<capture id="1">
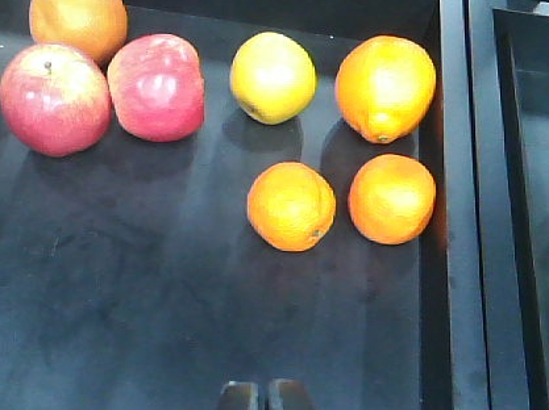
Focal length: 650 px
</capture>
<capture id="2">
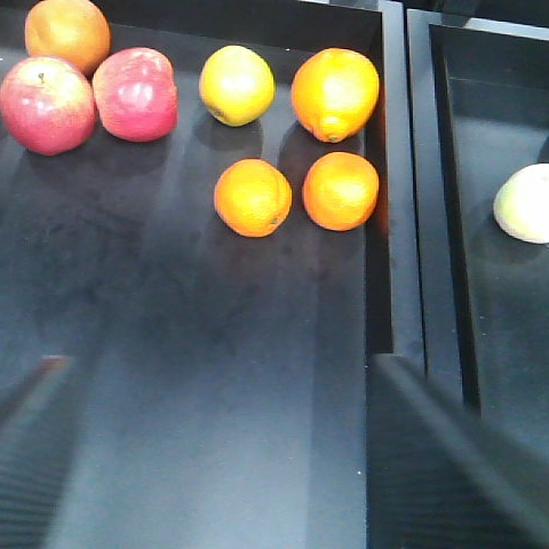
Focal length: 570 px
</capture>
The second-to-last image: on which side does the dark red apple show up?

Left.

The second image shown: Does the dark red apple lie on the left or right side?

Left.

